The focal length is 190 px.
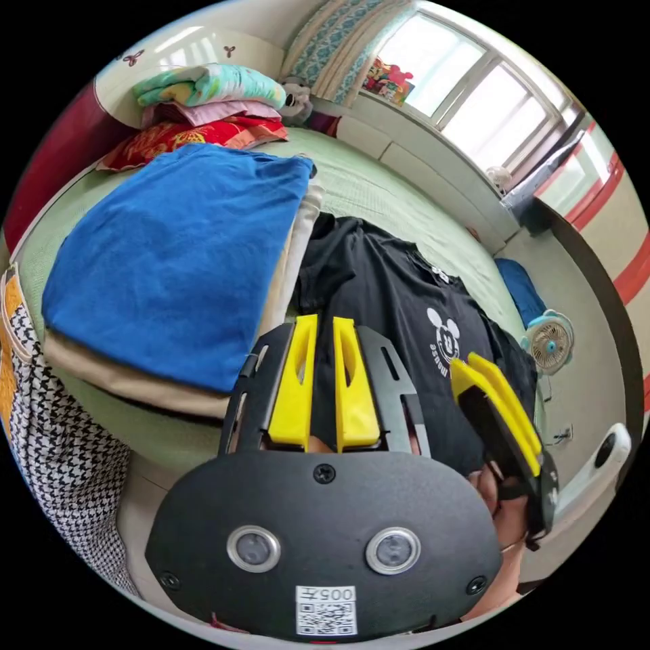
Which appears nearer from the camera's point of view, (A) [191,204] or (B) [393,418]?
(B) [393,418]

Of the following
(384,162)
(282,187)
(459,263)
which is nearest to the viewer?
(282,187)

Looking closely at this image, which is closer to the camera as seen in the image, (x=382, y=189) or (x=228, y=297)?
(x=228, y=297)

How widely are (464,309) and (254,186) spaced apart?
59.6cm

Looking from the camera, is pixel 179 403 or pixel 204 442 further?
pixel 204 442

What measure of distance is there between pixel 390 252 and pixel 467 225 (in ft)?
5.16

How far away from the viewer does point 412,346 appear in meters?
0.33

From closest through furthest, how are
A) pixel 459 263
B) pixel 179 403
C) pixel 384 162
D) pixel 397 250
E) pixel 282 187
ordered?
pixel 179 403 < pixel 282 187 < pixel 397 250 < pixel 459 263 < pixel 384 162

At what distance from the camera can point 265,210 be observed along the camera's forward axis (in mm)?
194

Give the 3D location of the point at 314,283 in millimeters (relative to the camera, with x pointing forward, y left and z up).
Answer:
(289, 23, 72)

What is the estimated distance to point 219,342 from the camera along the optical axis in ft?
0.52

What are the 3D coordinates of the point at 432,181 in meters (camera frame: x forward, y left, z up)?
(1.098, -0.822, 1.182)

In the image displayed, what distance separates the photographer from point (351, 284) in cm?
32.0

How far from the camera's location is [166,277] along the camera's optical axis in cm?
13.5

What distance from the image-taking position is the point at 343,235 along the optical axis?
35.2cm

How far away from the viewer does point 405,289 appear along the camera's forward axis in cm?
39.4

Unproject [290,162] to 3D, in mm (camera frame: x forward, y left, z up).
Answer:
(212, 57, 246)

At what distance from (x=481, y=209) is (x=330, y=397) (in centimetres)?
195.2

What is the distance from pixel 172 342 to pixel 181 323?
19 millimetres

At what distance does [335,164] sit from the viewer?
65.1 centimetres

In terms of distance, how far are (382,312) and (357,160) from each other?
1.11m

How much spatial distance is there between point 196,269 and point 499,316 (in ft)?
3.25

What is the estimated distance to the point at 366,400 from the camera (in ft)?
0.25
